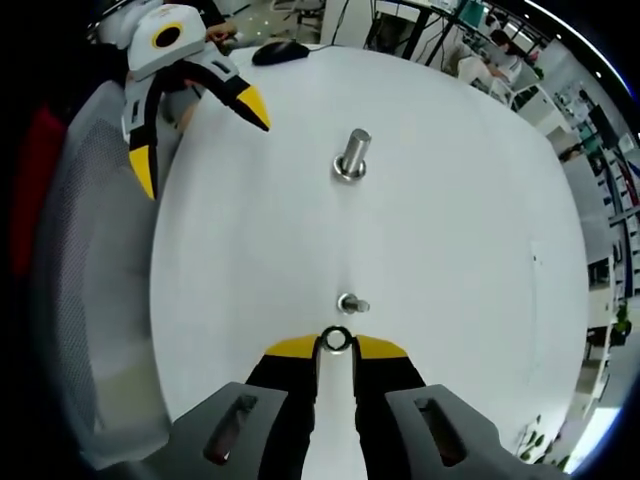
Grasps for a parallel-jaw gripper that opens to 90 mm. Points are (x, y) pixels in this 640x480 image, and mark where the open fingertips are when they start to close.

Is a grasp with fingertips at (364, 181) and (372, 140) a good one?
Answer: Yes

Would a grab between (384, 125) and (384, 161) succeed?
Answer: No

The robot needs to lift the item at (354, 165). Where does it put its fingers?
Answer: [[334, 149], [373, 163]]

